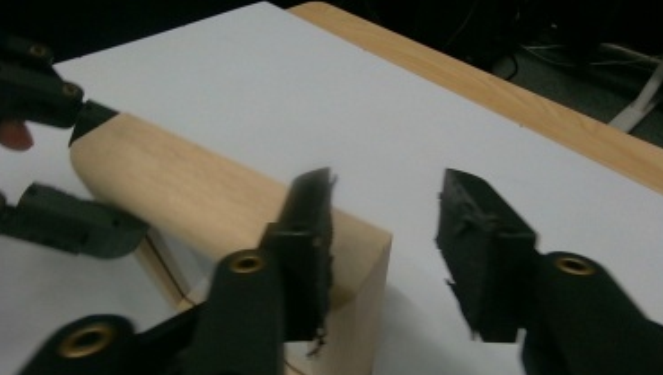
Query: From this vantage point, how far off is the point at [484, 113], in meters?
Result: 0.363m
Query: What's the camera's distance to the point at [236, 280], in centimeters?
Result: 6.7cm
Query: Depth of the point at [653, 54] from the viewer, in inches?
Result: 64.2in
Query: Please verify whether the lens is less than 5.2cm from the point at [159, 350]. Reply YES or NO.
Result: NO
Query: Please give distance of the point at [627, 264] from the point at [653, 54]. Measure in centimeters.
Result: 194.8cm
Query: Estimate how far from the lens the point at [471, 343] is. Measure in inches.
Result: 8.3in
